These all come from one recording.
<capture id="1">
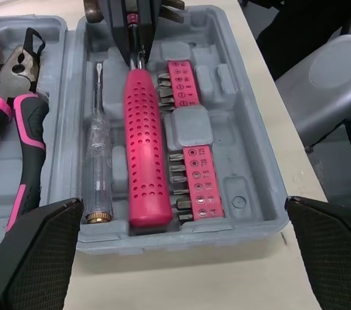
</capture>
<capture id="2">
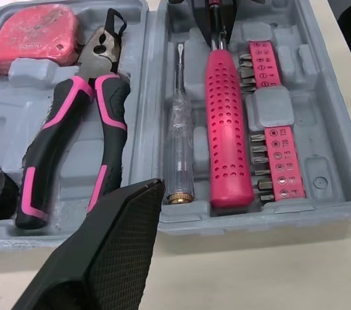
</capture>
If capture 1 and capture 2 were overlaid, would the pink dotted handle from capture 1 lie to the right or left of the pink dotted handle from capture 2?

Left.

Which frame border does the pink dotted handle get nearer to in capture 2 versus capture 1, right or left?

Right.

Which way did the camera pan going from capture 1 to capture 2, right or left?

Left.

